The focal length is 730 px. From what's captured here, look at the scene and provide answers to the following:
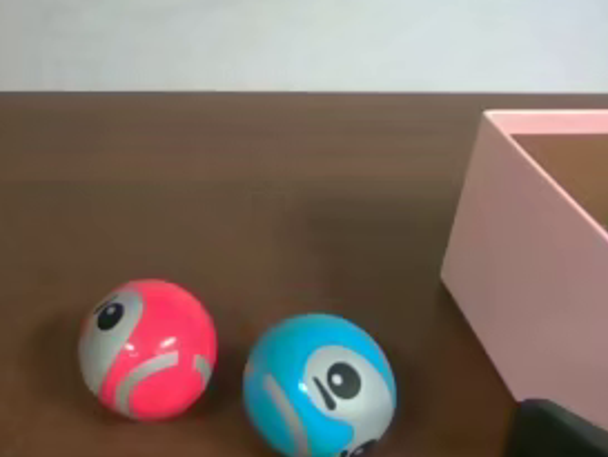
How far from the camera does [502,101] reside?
2.174 feet

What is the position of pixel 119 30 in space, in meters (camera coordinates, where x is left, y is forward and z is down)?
(0.152, 0.575, -0.164)

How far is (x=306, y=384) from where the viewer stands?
27.7 centimetres

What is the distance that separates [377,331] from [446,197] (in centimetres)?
15.3

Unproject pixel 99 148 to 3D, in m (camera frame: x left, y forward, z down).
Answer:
(0.150, 0.511, -0.058)

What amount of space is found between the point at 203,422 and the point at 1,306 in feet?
0.417

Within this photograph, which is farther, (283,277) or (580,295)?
(283,277)

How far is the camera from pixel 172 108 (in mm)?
584

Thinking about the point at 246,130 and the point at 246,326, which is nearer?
the point at 246,326

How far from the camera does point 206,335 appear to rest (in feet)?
0.980

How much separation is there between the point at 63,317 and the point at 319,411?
0.499 feet

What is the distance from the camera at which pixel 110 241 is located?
0.416 meters

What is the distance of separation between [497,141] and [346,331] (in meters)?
0.129

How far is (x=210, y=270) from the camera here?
1.331 feet

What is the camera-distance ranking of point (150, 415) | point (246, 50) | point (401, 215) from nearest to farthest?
point (150, 415) < point (401, 215) < point (246, 50)

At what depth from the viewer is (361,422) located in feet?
0.915

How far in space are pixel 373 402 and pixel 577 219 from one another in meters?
0.110

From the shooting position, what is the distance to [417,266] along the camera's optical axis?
0.435 meters

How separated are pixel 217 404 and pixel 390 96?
15.36 inches

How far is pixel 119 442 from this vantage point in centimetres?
29.8

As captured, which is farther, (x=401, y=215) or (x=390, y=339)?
(x=401, y=215)

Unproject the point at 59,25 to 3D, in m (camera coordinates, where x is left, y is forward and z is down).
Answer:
(0.200, 0.561, -0.166)

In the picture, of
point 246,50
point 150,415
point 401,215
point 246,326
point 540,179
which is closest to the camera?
point 150,415
